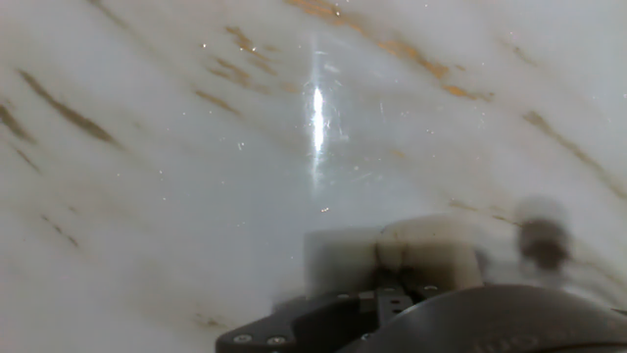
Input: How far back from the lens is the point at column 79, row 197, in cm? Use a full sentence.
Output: The estimated depth of the point at column 79, row 197 from the camera is 25.4 cm.
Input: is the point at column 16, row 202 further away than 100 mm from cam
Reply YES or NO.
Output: YES
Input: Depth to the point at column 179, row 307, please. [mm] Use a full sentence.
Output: In camera coordinates, the point at column 179, row 307 has a depth of 251 mm.
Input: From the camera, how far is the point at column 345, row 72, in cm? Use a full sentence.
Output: In this image, the depth of the point at column 345, row 72 is roughly 25.0 cm.
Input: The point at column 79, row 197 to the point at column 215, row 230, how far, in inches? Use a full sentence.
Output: The 3D distance between the point at column 79, row 197 and the point at column 215, row 230 comes to 3.1 in.
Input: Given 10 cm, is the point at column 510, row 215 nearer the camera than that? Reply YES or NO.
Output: NO
